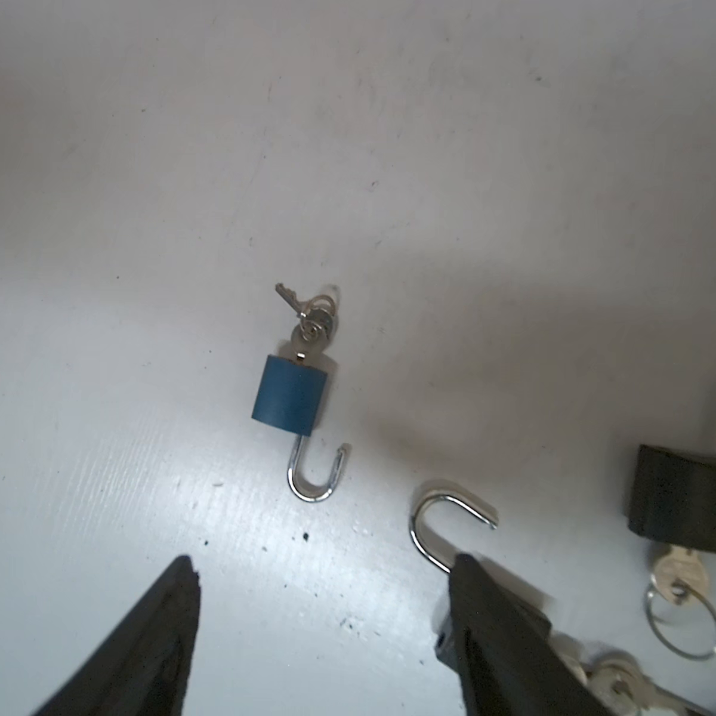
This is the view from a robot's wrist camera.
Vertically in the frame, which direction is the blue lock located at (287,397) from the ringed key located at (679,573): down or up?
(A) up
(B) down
A
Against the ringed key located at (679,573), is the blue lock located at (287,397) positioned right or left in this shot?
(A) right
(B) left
B
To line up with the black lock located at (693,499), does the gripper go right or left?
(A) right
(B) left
A
